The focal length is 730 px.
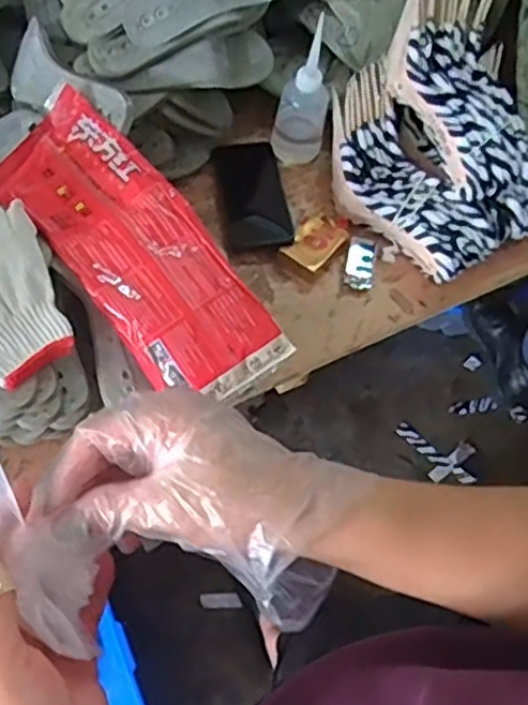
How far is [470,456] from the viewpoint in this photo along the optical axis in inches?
60.55

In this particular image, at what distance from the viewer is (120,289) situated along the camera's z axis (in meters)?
0.702

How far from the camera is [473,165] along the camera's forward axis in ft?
2.775

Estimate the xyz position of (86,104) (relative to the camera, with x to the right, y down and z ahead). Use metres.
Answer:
(-0.191, -0.265, 0.789)

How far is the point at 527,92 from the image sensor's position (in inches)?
41.09

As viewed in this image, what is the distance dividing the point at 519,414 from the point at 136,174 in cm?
114.9

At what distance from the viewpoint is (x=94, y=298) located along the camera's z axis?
2.289ft

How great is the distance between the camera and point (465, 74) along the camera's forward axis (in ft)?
2.786

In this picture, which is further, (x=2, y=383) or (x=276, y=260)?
(x=276, y=260)

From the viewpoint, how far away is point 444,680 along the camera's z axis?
293mm

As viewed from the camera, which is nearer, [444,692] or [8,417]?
[444,692]

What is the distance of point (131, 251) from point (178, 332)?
9.4 centimetres

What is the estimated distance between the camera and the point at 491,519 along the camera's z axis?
345 mm

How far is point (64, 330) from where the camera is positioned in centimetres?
66.7

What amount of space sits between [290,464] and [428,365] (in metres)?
1.408

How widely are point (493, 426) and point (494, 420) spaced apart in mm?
14

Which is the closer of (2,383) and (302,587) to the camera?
(302,587)

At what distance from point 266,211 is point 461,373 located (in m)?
0.734

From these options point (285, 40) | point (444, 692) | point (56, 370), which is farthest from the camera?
point (285, 40)

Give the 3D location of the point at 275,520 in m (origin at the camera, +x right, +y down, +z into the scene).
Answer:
(0.005, 0.073, 0.315)

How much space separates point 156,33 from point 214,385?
396mm

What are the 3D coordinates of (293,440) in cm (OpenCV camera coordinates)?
(6.3, 18.7, 153.1)

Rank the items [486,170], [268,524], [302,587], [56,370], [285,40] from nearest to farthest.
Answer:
[268,524] → [302,587] → [56,370] → [486,170] → [285,40]
